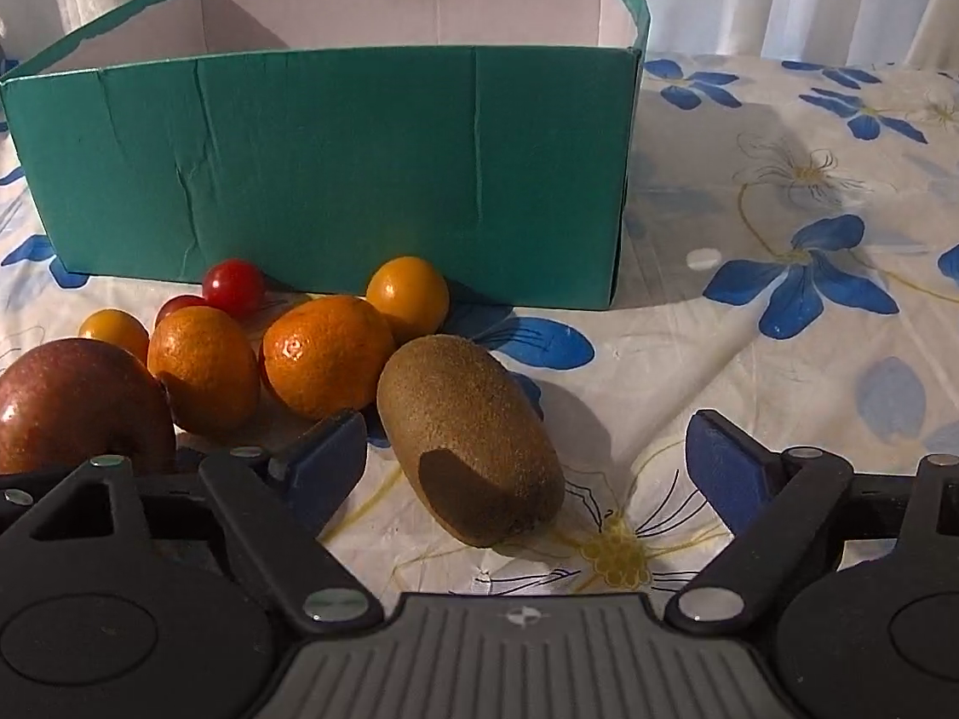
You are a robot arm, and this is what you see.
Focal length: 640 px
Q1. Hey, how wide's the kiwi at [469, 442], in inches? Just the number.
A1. 1.6

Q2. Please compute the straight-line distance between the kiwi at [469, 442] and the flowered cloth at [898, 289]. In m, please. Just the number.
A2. 0.222

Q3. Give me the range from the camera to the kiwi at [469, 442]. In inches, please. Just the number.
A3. 6.5

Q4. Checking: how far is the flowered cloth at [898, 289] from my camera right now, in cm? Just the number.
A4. 26.7

